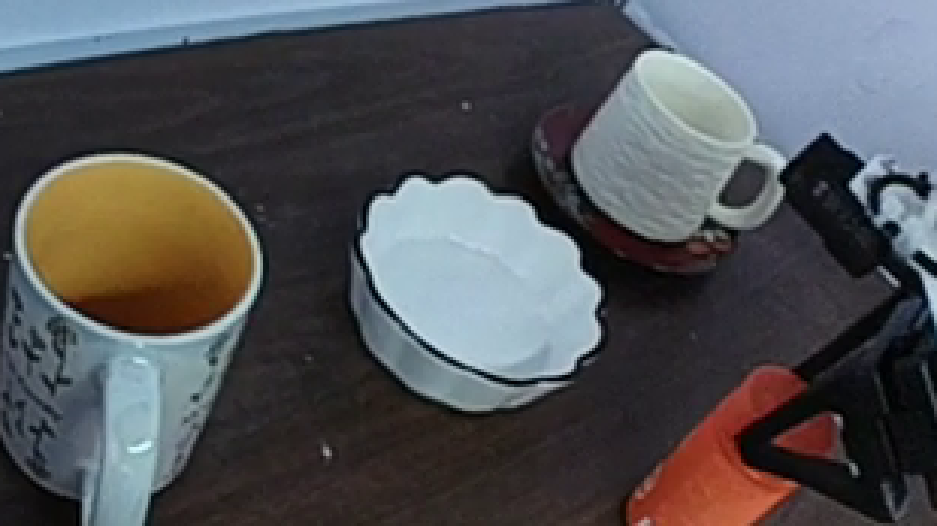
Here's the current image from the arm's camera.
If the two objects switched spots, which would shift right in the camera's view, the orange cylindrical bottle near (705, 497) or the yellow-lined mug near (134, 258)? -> the yellow-lined mug
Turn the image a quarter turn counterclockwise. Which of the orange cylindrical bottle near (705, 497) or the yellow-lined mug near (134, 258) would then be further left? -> the yellow-lined mug
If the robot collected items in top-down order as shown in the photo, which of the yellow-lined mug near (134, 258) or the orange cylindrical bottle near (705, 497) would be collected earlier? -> the yellow-lined mug
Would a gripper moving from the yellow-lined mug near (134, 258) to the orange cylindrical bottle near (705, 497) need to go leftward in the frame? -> no
